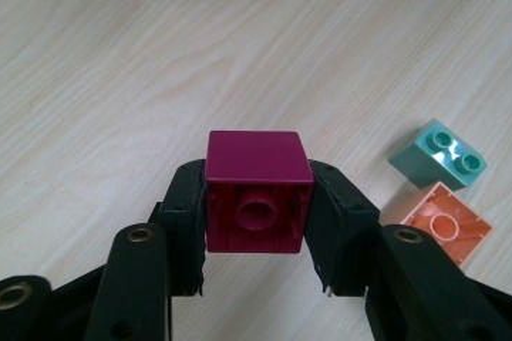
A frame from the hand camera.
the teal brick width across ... 3.1 cm
